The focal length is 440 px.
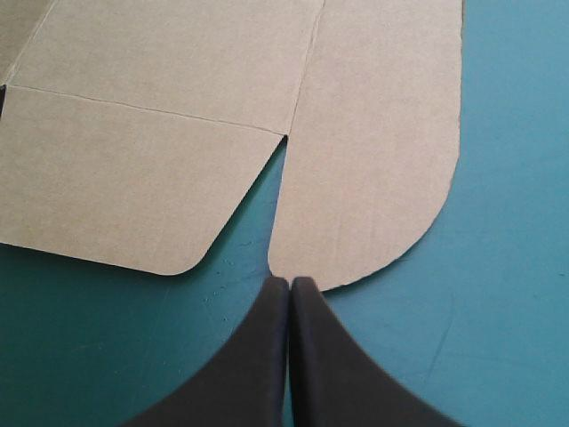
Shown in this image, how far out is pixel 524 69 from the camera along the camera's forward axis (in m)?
0.256

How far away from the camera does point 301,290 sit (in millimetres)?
108

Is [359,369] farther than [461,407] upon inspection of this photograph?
No

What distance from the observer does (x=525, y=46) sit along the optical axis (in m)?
0.263

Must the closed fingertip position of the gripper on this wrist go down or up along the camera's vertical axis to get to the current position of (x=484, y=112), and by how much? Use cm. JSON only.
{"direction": "up", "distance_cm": 7.7}

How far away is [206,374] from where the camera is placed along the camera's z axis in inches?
2.88

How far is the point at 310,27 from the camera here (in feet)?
0.892

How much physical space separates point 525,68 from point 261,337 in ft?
0.803

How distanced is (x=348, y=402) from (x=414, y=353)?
0.141 metres

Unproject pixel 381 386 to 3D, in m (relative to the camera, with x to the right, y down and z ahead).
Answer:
(0.016, 0.031, 0.071)

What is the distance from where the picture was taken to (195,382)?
71 mm

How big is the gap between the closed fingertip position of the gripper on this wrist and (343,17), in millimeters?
212

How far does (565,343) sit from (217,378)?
0.600 feet

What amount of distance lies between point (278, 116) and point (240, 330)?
0.558 feet

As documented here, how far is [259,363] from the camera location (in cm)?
7.7

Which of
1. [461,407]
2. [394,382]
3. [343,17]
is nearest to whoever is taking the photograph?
[394,382]

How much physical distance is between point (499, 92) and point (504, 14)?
6.2 centimetres

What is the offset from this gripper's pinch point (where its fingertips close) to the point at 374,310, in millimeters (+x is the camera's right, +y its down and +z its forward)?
(40, 21, 79)

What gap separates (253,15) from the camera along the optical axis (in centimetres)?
27.7

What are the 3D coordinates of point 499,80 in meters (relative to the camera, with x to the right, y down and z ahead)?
(0.123, -0.064, 0.253)

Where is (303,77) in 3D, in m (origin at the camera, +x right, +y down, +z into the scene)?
(0.012, -0.067, 0.256)

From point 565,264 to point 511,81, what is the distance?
0.352 feet

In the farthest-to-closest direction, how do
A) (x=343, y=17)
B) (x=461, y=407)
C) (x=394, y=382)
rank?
(x=343, y=17), (x=461, y=407), (x=394, y=382)

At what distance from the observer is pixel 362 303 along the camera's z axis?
0.665 ft

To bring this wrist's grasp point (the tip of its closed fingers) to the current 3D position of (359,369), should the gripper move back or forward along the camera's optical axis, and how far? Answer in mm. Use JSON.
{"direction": "back", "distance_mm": 46}

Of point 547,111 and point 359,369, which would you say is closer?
point 359,369
